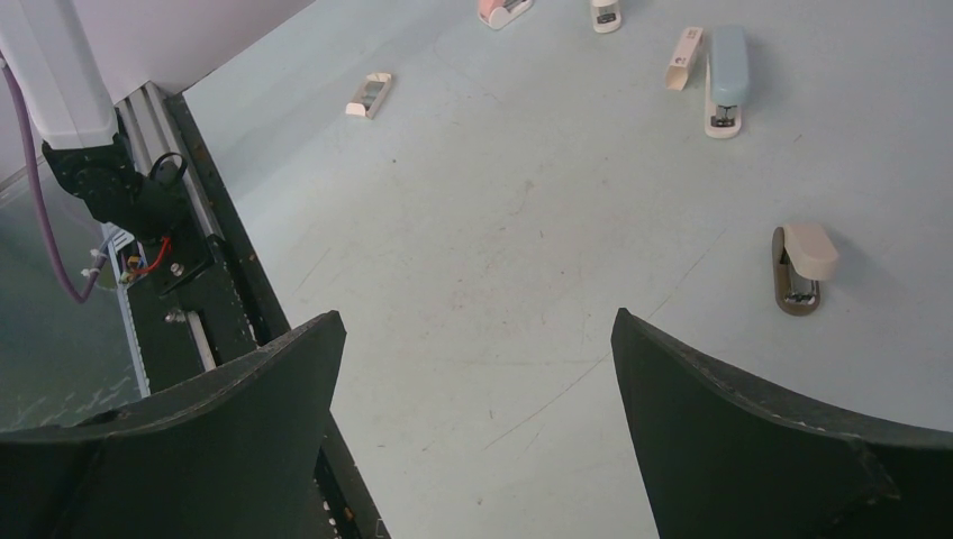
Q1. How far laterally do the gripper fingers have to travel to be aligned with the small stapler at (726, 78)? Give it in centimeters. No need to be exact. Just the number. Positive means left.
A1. -21

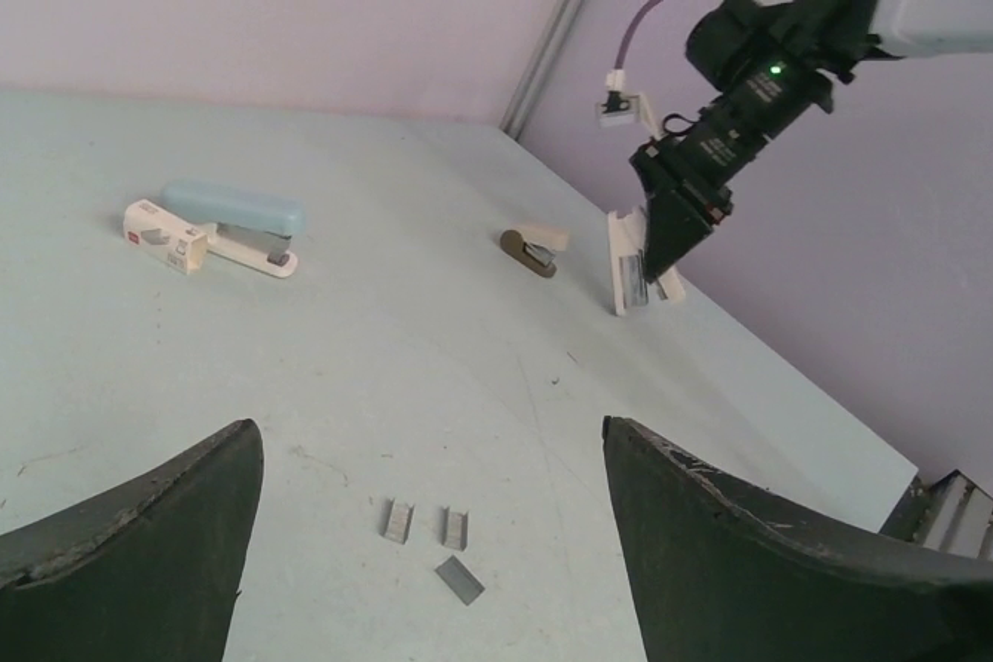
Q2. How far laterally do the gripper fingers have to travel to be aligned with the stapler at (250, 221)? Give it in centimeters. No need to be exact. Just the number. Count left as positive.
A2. 13

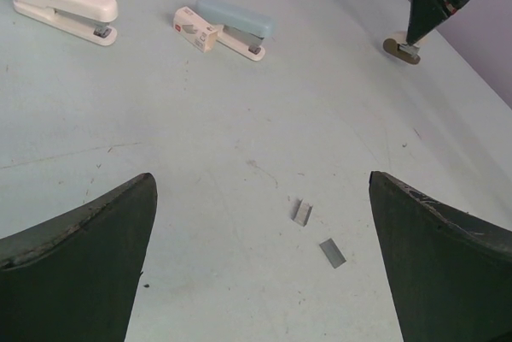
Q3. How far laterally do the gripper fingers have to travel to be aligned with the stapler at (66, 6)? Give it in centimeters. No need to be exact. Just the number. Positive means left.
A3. 20

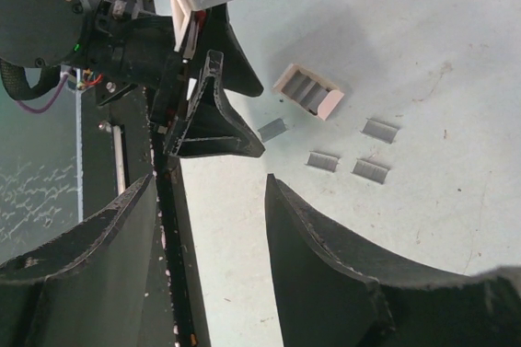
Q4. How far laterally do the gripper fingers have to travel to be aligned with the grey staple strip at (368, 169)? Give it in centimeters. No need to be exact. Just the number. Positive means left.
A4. -13

